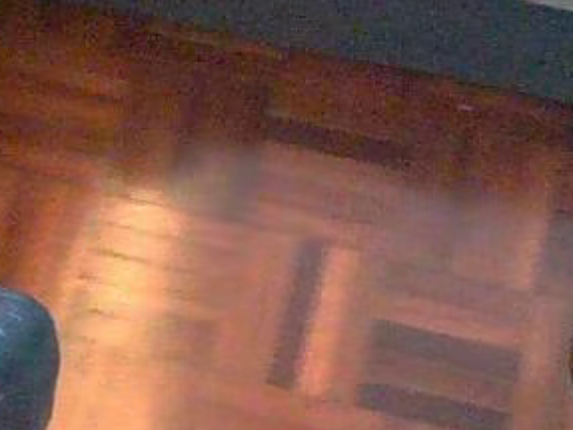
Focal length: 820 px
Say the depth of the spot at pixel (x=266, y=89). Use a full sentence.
Looking through the camera, the spot at pixel (x=266, y=89) is about 0.733 m away.
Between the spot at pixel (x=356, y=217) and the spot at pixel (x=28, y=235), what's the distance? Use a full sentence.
Between the spot at pixel (x=356, y=217) and the spot at pixel (x=28, y=235), the distance is 0.294 m.
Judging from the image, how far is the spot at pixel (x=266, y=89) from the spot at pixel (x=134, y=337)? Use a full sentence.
A string stretched from the spot at pixel (x=266, y=89) to the spot at pixel (x=134, y=337) would measure 0.249 m.
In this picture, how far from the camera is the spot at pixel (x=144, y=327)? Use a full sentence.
From where the picture was taken, the spot at pixel (x=144, y=327) is about 0.694 m away.
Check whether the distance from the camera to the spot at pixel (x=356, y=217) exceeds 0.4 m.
Yes.
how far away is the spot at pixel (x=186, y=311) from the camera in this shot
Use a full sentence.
The distance between the lens and the spot at pixel (x=186, y=311) is 0.696 m.
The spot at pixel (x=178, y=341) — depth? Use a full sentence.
The camera is separated from the spot at pixel (x=178, y=341) by 0.691 m.
